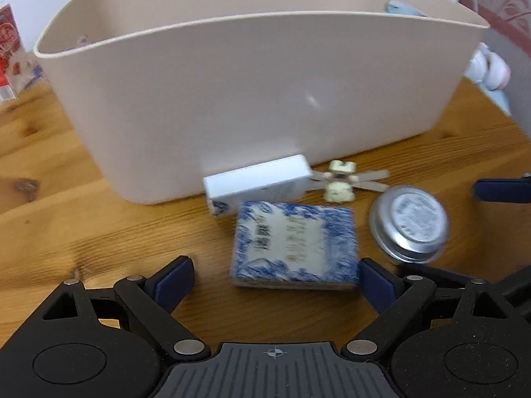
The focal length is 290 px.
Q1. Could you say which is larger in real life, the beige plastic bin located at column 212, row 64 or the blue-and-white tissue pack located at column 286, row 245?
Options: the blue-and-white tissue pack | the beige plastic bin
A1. the beige plastic bin

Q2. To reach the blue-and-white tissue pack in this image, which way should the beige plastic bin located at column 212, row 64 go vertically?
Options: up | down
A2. down

